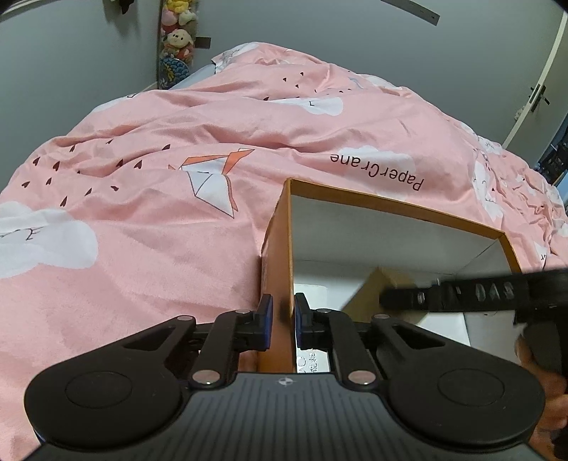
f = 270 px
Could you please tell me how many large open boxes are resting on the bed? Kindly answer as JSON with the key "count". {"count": 1}
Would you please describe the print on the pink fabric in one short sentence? It has white clouds, kite-like shapes and small black marks printed on it.
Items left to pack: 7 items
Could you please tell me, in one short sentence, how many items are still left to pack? There are 7 items left to pack.
Need depth of the pink bedspread at (160, 199) from the camera. Tell me briefly. The camera is 24.8 cm from the pink bedspread at (160, 199).
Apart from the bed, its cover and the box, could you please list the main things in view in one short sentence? There is a black two-fingered gripper, a bunch of soft toys and a grey wall.
